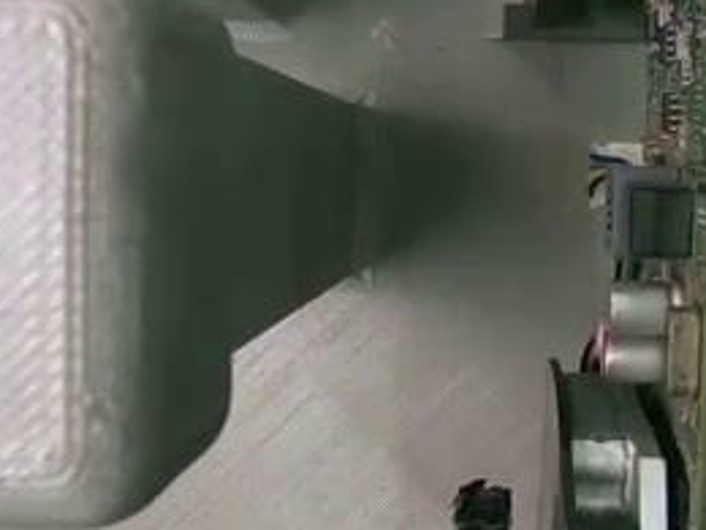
the gpu located at (677,216) depth value: 4.4 inches
lens-to-surface at (226,110) distance: 2.7 inches
the surface at (571,213) camera distance: 7.3 inches
the surface at (701,292) observed depth: 4.2 inches
